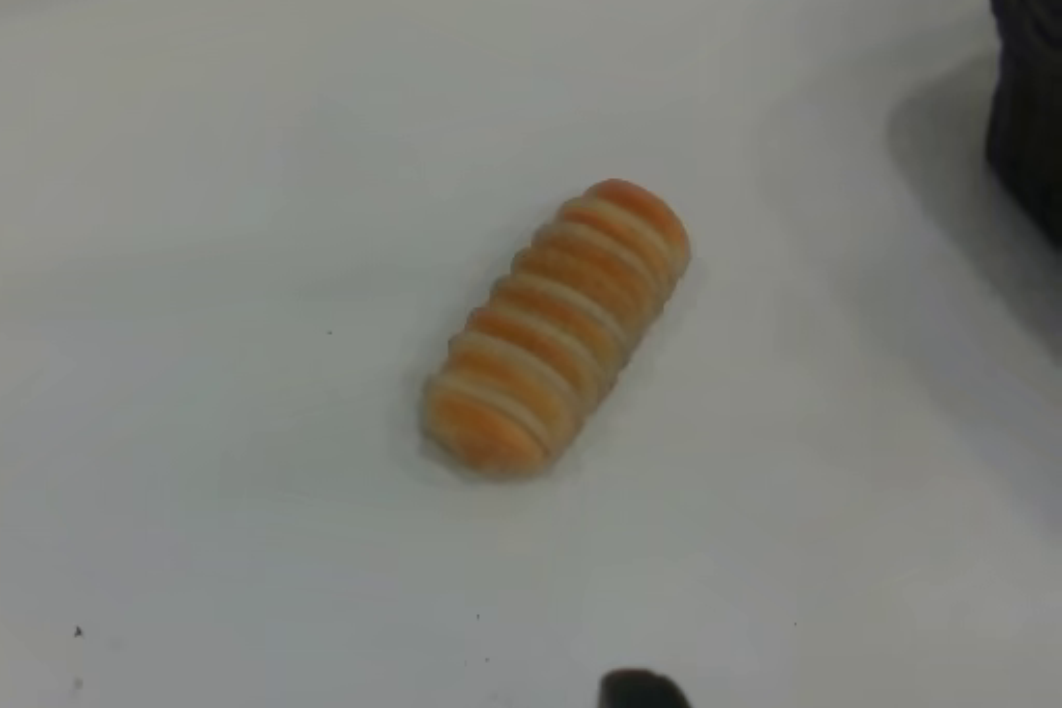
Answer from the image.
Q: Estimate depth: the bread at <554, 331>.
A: 0.506 m.
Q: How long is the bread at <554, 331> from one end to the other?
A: 0.143 m.
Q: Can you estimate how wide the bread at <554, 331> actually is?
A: 0.064 m.
